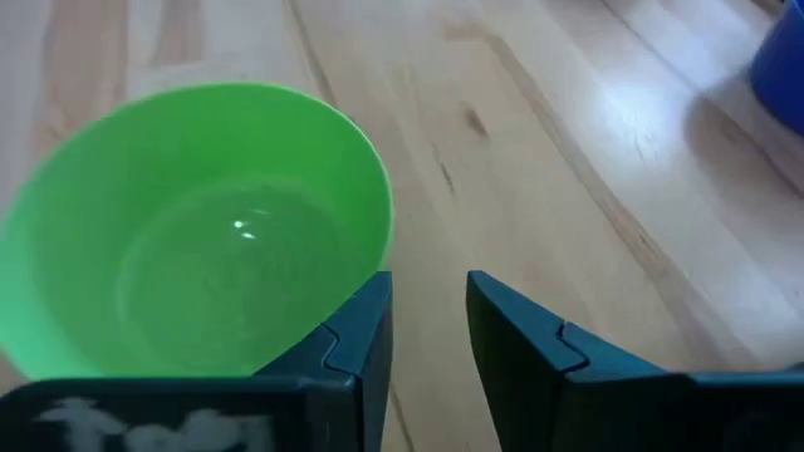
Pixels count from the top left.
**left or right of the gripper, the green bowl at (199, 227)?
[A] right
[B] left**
B

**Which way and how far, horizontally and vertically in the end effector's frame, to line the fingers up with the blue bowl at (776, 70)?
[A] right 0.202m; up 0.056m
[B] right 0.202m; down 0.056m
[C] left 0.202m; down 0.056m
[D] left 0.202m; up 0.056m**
A

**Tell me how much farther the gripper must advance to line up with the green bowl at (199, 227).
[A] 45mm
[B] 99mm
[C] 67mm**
C

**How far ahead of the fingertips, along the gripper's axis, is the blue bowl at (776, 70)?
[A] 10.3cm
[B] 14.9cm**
B

